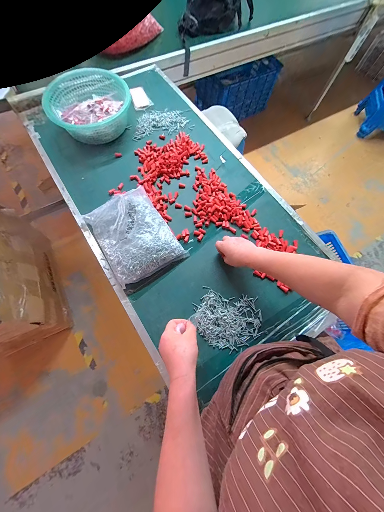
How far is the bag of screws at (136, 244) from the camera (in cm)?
58.5
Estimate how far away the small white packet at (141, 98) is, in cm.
81.2
